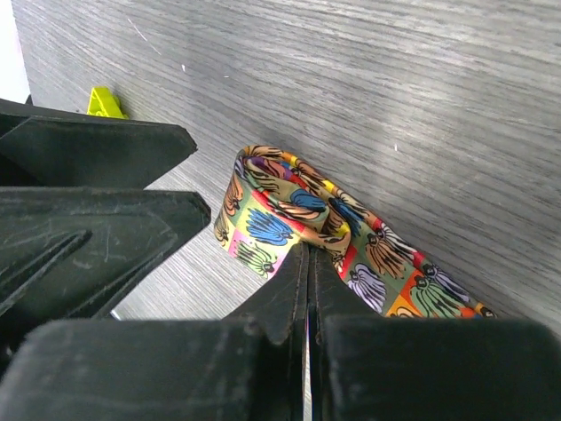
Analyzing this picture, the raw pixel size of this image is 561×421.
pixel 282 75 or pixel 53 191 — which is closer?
pixel 53 191

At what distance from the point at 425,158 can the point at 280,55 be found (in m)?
0.072

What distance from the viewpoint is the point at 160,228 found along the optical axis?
128 millimetres

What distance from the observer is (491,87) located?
9.9 cm

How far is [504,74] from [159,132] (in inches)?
5.21

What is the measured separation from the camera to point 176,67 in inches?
8.23

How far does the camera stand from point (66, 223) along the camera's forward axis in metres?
0.119

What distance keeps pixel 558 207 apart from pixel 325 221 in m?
0.072

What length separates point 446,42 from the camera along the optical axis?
10.5 cm

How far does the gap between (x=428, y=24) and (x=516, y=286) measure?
82 mm

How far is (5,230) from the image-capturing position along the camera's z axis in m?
0.114

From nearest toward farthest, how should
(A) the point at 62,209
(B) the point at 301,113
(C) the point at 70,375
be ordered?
(C) the point at 70,375 < (A) the point at 62,209 < (B) the point at 301,113

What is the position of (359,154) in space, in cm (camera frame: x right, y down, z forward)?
(2.9, -2.1, 13.8)

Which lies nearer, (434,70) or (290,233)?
(434,70)

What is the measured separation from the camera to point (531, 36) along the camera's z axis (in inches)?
3.50

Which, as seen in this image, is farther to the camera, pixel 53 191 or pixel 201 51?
pixel 201 51

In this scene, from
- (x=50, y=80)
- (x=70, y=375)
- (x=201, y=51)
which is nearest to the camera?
(x=70, y=375)

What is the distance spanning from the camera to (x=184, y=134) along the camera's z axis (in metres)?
0.173

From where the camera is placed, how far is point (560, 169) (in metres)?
0.092

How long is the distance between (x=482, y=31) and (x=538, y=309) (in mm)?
81

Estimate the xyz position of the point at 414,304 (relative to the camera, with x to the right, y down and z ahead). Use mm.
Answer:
(46, 32, 127)

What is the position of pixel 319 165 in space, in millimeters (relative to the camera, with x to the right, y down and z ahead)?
(16, -18, 154)
